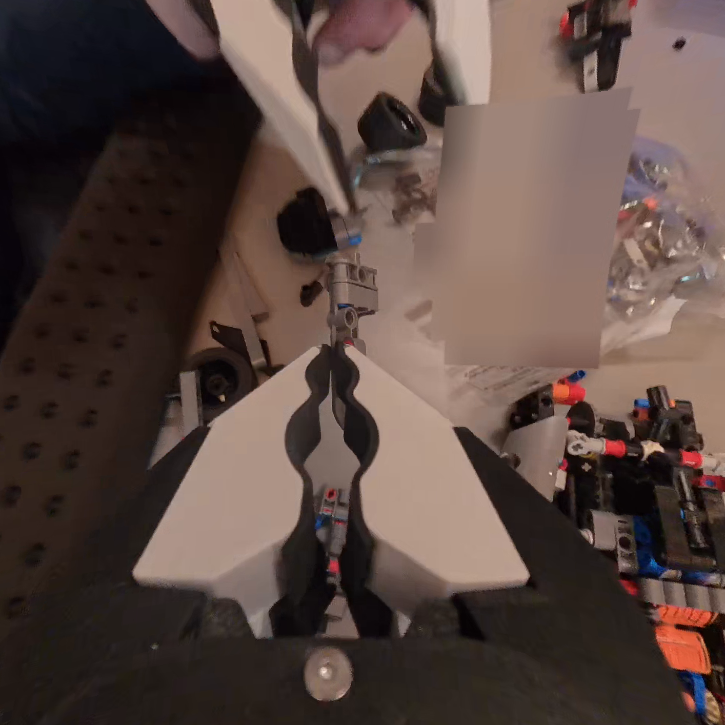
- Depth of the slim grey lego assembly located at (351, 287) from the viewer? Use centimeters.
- I'd say 15.3 cm.
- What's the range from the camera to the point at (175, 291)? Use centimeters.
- The point at (175, 291) sits about 22.9 cm away.
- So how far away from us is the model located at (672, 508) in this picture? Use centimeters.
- I'd say 16.0 cm.
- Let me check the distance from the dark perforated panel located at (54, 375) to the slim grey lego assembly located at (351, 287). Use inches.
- Around 6.7 in.
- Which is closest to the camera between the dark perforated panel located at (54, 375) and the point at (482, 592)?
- Pretty sure it's the point at (482, 592).
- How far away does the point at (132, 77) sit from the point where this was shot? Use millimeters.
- About 258 mm.
